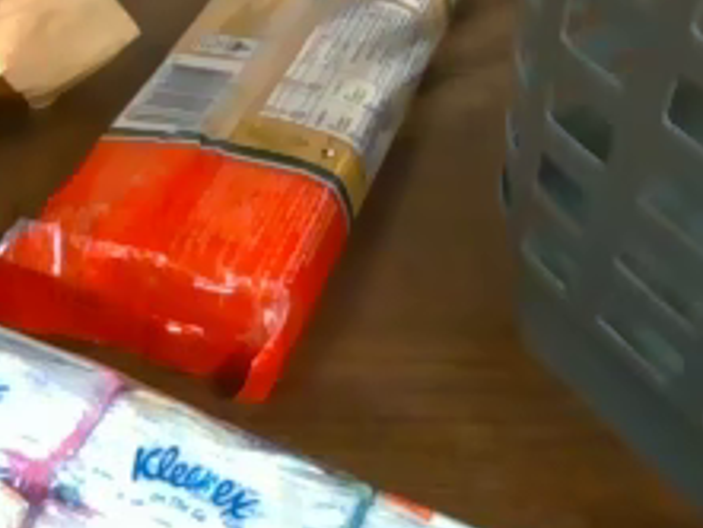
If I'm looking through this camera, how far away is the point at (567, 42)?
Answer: It's roughly 22.0 cm from the lens.
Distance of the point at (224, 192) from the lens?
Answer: The camera is 30.0 cm from the point at (224, 192).
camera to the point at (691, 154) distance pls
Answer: Roughly 20.5 cm.
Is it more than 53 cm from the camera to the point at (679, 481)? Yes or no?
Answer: No.
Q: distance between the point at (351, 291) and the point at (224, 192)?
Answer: It's about 4.9 cm.
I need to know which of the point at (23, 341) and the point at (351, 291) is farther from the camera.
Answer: The point at (351, 291) is further away.
